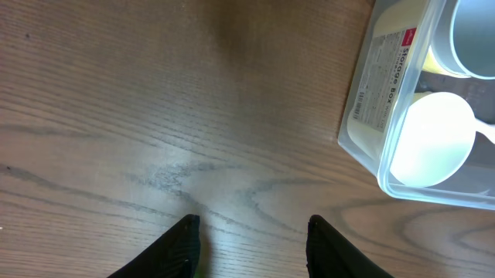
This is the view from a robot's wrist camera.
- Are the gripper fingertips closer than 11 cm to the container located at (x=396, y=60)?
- no
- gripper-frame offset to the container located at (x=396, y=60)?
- right by 11.4 cm, up by 4.4 cm, forward by 13.0 cm
